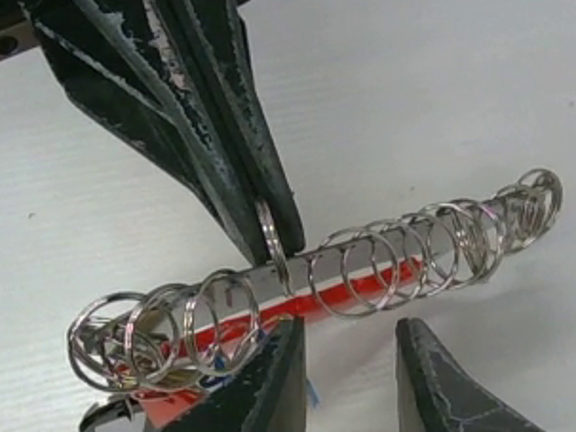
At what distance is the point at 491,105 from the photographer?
31.6 centimetres

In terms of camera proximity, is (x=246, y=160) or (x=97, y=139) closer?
(x=246, y=160)

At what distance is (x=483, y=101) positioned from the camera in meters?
0.32

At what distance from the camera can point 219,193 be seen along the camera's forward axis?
0.524 ft

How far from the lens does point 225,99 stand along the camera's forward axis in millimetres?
155

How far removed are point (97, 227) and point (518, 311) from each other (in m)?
0.17

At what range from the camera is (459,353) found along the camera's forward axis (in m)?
0.27

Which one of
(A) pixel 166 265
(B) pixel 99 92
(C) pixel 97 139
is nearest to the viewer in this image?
(B) pixel 99 92

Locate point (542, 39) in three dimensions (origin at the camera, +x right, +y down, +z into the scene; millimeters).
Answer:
(115, -80, 328)

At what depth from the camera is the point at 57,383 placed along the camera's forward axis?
0.28 m

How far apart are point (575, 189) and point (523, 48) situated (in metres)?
0.07

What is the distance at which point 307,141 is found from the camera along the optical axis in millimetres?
318

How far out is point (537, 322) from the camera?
274 millimetres

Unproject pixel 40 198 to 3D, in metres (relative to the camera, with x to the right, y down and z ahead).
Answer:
(-0.102, -0.007, 0.320)

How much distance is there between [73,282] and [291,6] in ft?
0.52

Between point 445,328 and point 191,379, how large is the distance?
5.56 inches

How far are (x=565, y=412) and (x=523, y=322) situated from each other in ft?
0.12

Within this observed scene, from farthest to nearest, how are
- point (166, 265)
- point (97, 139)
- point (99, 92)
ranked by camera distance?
point (97, 139) → point (166, 265) → point (99, 92)

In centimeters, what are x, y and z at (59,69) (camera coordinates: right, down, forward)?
(-5.6, -3.6, 19.3)

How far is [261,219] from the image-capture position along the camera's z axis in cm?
16.2

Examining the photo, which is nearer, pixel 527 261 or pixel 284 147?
pixel 527 261
